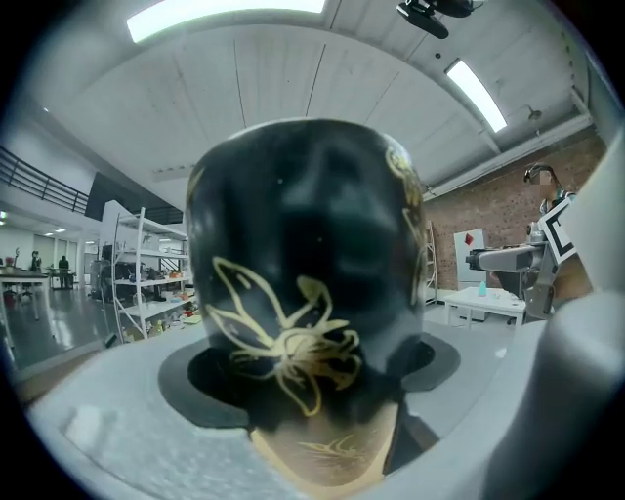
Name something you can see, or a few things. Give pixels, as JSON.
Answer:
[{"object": "black gold-flowered bottle", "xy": [304, 292]}]

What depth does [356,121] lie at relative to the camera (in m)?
1.37

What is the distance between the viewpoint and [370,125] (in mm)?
1411

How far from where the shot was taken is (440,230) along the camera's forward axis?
2.67 metres
